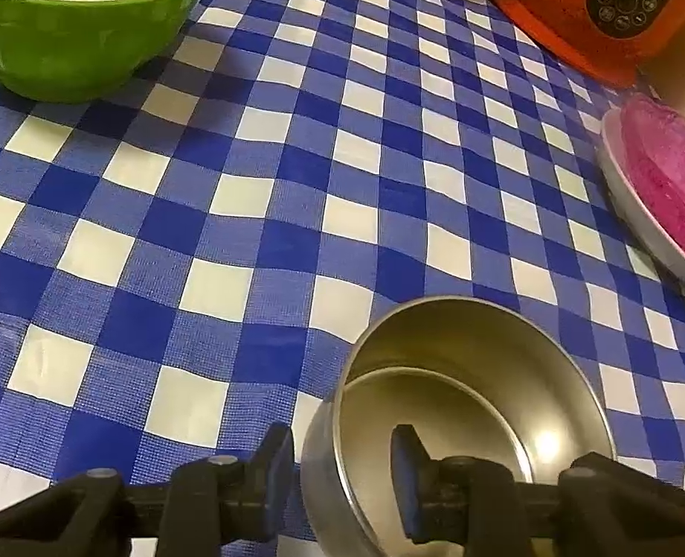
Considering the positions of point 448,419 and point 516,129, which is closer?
point 448,419

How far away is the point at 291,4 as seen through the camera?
398 millimetres

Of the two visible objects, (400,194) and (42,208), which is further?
(400,194)

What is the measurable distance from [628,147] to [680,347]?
0.146 m

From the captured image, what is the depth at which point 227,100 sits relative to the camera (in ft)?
1.009

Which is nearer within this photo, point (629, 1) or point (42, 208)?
point (42, 208)

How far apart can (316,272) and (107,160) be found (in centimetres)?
11.8

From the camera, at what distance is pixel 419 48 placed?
421mm

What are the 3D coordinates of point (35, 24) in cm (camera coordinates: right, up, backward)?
(-13.3, 11.2, -19.7)

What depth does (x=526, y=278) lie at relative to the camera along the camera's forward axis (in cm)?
30.1

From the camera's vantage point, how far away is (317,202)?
0.909ft

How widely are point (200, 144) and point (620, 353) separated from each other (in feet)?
0.869

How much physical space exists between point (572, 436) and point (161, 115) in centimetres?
25.6

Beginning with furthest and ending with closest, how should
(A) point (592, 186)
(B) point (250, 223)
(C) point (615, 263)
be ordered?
(A) point (592, 186), (C) point (615, 263), (B) point (250, 223)

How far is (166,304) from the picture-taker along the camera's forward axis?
0.725 ft

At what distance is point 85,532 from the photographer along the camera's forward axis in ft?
0.232

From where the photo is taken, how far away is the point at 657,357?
30.6cm

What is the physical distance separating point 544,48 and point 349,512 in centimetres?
53.6

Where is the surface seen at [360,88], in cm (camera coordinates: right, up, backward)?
(1.2, 12.5, -35.2)

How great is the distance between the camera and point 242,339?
22.3 cm

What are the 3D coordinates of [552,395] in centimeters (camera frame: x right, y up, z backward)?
(8.2, -4.5, -20.3)

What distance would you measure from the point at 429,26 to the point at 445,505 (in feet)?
1.477

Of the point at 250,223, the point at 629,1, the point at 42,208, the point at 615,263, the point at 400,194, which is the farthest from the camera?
the point at 629,1
